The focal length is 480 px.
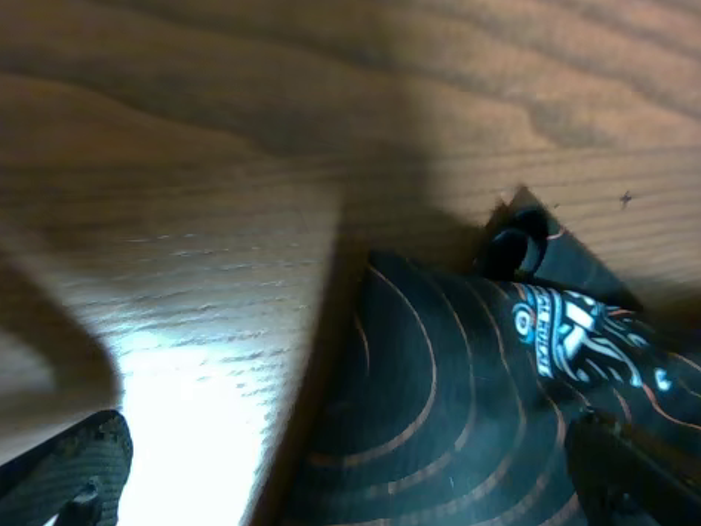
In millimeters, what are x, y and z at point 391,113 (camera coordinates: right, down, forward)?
(10, -36, 115)

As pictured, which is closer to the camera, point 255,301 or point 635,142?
point 255,301

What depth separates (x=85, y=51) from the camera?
84mm

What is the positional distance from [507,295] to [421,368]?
0.035m

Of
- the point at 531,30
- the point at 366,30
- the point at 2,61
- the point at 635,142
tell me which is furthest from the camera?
the point at 635,142

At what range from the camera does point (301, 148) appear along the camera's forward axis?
0.350ft

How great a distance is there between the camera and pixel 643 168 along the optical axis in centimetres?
16.4

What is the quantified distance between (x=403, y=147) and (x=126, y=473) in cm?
9.4

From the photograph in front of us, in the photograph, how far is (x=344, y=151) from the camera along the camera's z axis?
111 millimetres

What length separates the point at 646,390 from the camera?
0.503 ft

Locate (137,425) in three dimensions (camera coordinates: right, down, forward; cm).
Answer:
(-4.7, 3.6, 10.5)

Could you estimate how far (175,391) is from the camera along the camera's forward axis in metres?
0.107

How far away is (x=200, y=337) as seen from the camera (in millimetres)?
107

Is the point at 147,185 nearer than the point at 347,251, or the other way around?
the point at 147,185

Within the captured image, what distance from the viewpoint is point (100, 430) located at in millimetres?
84

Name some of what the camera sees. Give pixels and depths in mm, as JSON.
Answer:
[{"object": "white-and-blue logo", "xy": [555, 331], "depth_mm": 140}]

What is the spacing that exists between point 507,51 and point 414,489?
11.3 cm

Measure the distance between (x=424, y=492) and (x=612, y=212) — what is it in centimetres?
11.1
